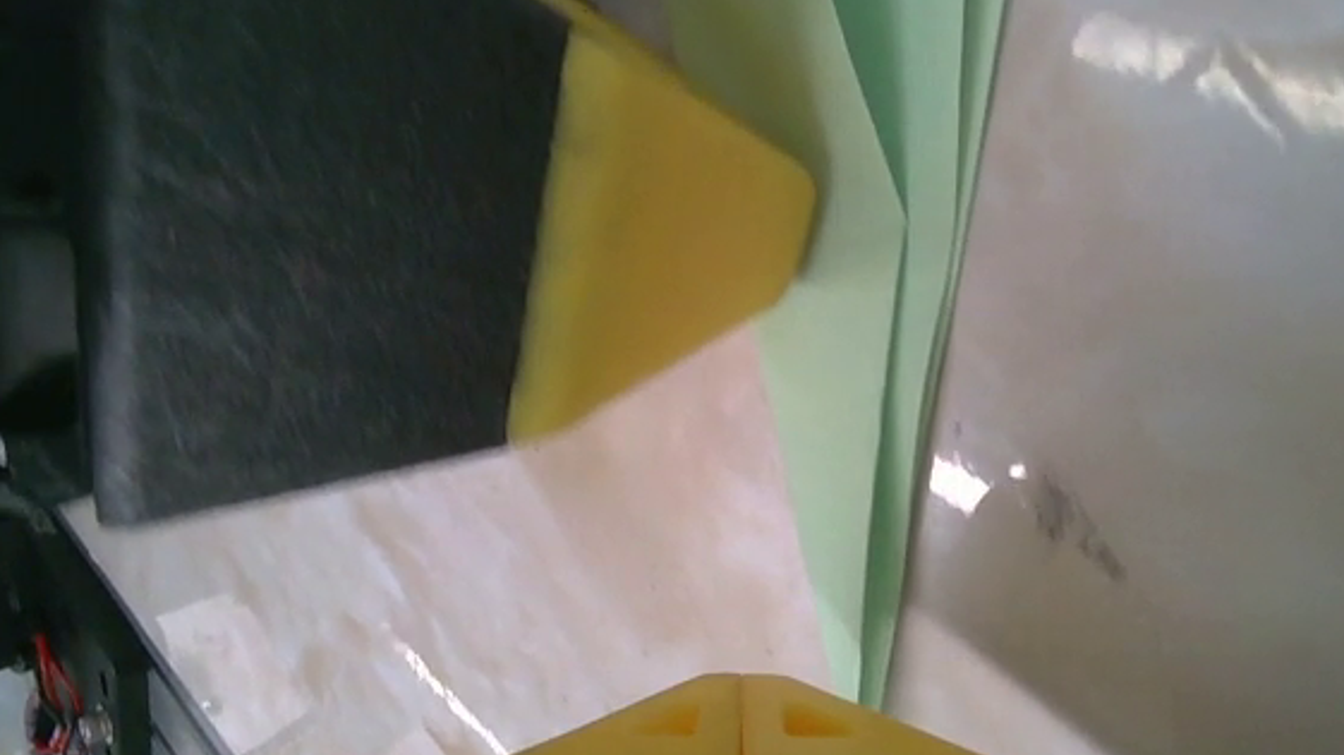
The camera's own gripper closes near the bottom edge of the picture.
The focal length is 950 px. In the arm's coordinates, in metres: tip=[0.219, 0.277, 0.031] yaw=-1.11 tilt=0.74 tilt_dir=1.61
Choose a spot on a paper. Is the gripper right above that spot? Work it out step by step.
Paper: pixel (758, 41)
Where the gripper would land: (879, 634)
Error right in the image ≈ -0.016 m
Error up in the image ≈ 0.068 m
Image right, in the arm's axes = (cos(yaw), sin(yaw)) = (cos(-1.11), sin(-1.11)) = (0.445, -0.896)
Image up, in the arm's axes = (-sin(yaw), cos(yaw)) = (0.896, 0.445)
Move = error right · image right + error up · image up = -0.016 · (0.445, -0.896) + 0.068 · (0.896, 0.445) = (0.054, 0.045) m
Goal = tip + move = (0.219, 0.277) + (0.054, 0.045) = (0.273, 0.322) m
Distance to move = √(0.054² + 0.045²) = 0.070 m
Lined up (within 0.02 m)? 0.070 ≥ 0.02, so no
